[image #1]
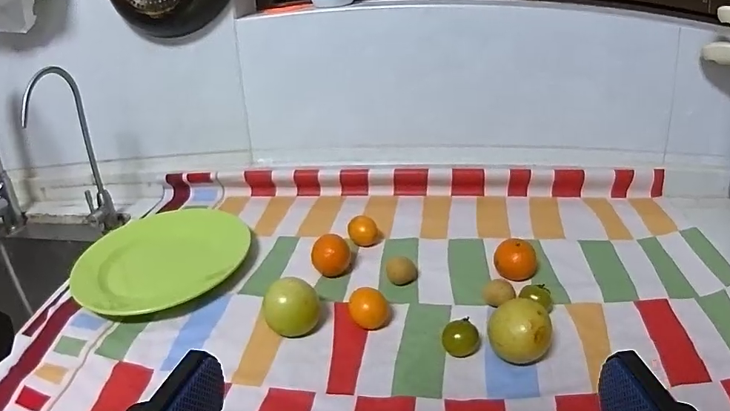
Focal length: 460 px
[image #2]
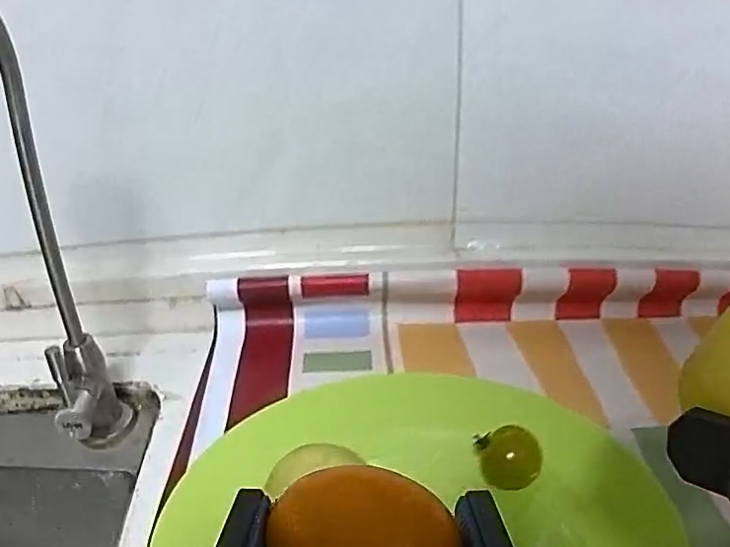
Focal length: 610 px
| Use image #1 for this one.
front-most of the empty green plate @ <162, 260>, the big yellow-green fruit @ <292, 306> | big yellow-green fruit |
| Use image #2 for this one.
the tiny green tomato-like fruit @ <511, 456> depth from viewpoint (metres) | 0.257 |
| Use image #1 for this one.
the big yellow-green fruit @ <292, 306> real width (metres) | 0.052 |
